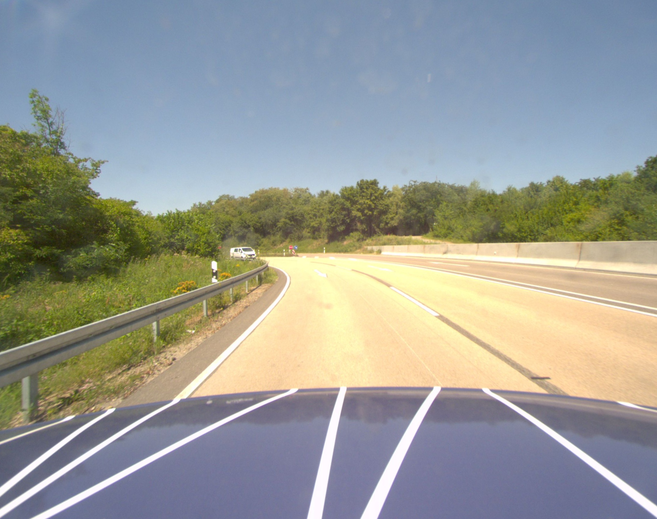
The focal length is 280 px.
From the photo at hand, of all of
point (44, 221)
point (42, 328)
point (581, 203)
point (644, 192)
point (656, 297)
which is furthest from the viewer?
point (581, 203)

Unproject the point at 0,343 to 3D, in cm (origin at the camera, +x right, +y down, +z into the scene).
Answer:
(-454, 116, 419)

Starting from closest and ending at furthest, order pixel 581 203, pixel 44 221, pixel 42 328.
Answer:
1. pixel 42 328
2. pixel 44 221
3. pixel 581 203

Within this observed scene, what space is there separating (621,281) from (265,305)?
37.5 feet

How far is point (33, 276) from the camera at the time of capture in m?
12.2

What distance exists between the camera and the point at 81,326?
566cm

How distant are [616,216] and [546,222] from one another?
7372 millimetres

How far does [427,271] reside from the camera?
1430 centimetres

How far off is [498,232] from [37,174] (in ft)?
133

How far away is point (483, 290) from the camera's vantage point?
28.0ft

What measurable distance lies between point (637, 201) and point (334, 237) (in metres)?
48.2

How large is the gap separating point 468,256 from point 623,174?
36547 millimetres

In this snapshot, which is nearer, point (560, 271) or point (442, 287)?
point (442, 287)

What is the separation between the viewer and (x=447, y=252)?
21.5 m

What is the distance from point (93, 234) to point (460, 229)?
1794 inches

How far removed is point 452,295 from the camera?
317 inches

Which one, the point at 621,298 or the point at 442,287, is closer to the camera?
the point at 621,298

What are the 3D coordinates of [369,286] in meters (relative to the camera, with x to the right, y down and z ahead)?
(1.66, 1.04, 10.90)

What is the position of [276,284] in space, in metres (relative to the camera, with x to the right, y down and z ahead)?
(-2.31, 1.14, 12.93)

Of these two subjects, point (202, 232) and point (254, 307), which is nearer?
point (254, 307)

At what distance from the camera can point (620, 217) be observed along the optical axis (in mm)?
24065

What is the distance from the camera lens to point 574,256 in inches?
449

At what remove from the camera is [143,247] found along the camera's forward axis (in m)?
19.8
